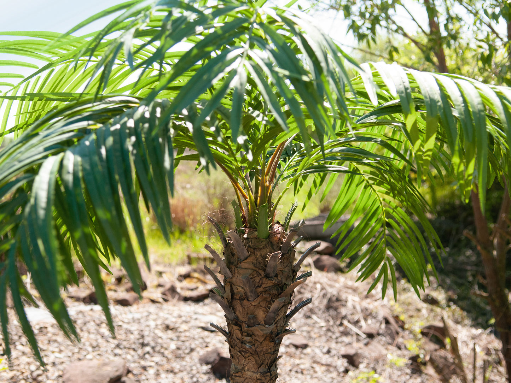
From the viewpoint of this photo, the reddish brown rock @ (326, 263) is 4.0 metres away.
